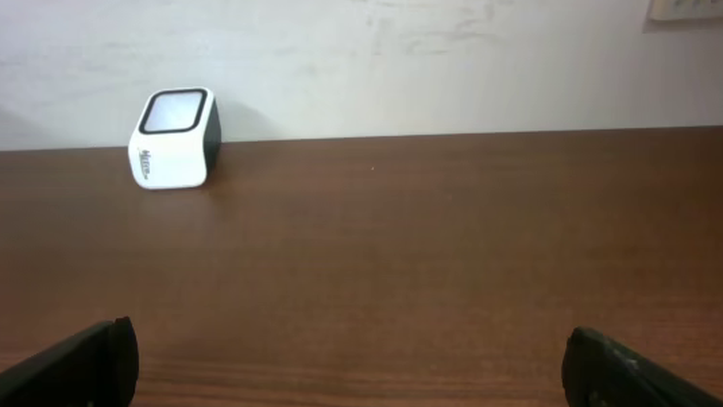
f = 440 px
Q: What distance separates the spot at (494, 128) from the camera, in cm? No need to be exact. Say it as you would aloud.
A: Sixty-two centimetres
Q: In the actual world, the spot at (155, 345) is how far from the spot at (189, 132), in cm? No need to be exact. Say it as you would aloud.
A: Twenty-seven centimetres
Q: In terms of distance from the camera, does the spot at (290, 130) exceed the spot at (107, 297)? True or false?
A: True
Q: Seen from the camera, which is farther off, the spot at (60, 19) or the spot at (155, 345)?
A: The spot at (60, 19)
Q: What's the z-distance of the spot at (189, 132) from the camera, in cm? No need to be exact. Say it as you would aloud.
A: Fifty centimetres
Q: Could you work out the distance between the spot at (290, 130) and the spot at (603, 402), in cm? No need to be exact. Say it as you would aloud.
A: Fifty-nine centimetres
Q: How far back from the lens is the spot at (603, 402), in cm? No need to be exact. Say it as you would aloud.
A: Eight centimetres
